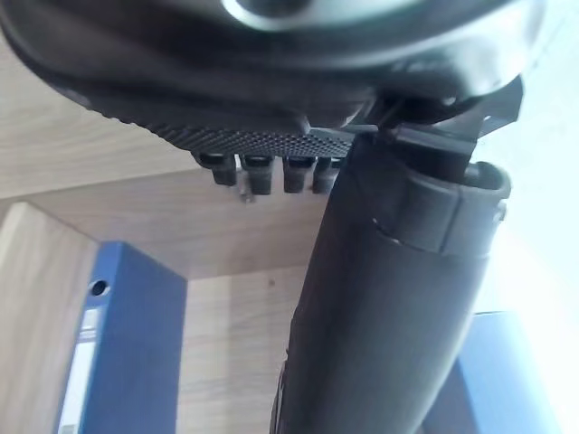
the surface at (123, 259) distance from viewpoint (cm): 42
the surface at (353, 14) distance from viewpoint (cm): 3
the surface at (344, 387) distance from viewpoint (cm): 6
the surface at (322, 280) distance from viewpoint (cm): 6
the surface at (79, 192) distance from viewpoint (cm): 32
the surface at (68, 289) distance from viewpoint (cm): 36
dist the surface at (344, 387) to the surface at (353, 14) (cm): 7
